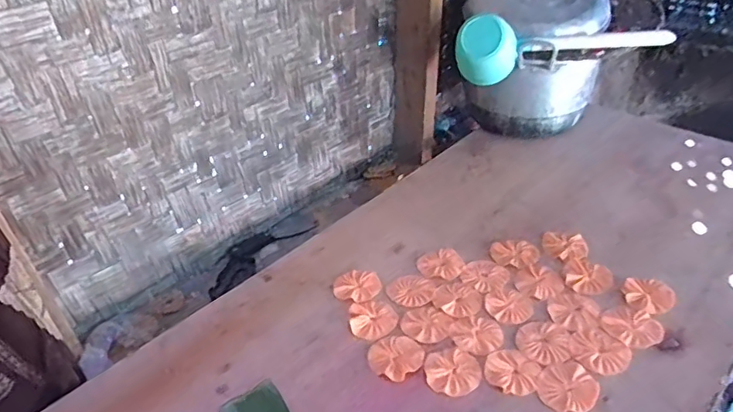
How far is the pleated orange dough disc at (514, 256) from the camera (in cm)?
88.9
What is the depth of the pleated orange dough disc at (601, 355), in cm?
72.2
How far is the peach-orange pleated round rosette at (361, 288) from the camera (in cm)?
83.8
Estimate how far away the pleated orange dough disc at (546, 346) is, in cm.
73.8
